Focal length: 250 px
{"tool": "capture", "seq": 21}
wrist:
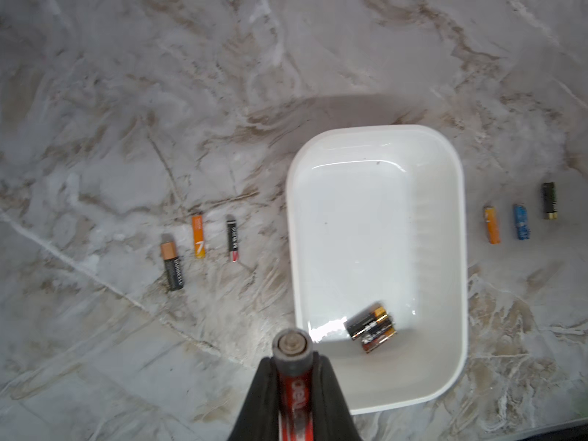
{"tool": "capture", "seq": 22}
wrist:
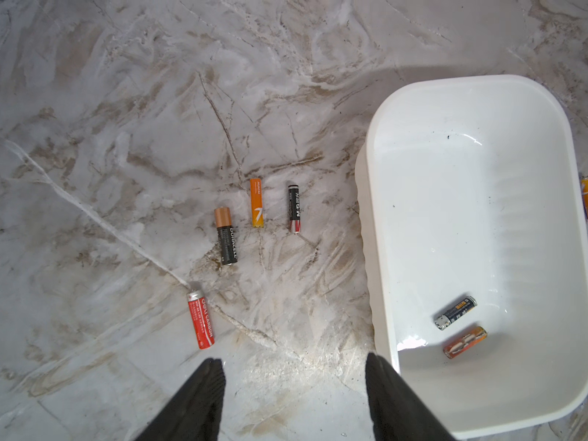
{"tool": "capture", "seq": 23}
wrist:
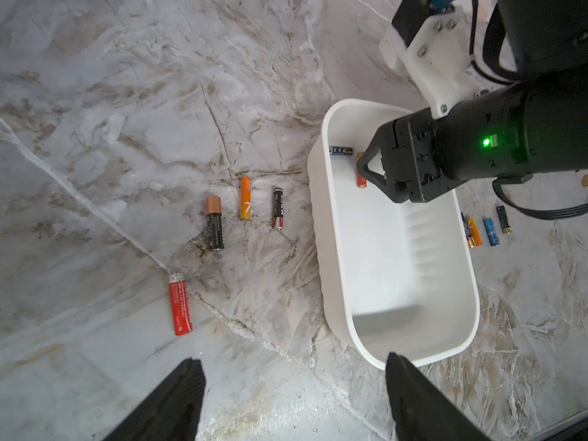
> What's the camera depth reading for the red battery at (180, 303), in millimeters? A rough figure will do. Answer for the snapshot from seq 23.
206 millimetres.
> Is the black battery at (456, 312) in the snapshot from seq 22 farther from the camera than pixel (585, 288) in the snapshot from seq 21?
No.
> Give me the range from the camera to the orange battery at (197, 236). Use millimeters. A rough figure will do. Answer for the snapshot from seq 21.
267 millimetres.
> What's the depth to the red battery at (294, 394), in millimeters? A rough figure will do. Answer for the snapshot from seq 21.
78 millimetres.
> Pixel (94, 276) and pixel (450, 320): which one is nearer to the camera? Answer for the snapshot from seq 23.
Pixel (94, 276).
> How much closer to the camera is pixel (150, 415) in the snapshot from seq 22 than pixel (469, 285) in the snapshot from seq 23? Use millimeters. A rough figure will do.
60 millimetres.
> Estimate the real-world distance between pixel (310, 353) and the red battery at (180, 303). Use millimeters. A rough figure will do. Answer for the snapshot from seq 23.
132 millimetres.
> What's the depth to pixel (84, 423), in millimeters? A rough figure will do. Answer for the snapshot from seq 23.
174 millimetres.
